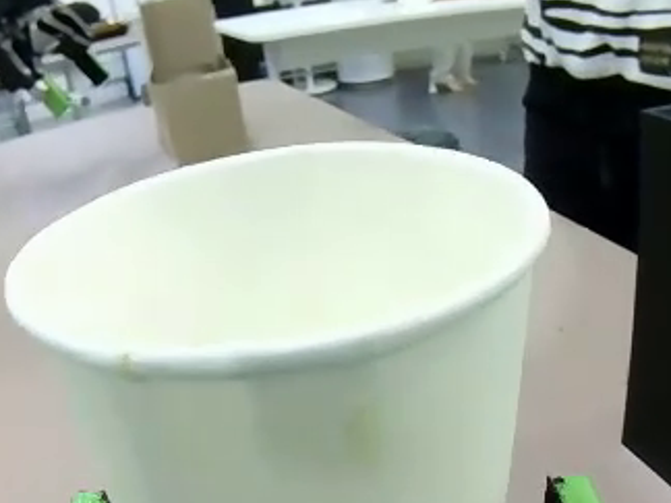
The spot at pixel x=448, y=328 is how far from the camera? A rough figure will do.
Approximately 9 cm.
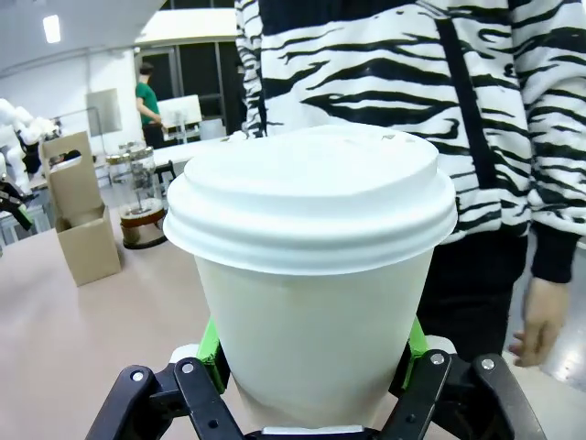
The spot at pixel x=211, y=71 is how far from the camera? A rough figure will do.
Approximately 598 cm.
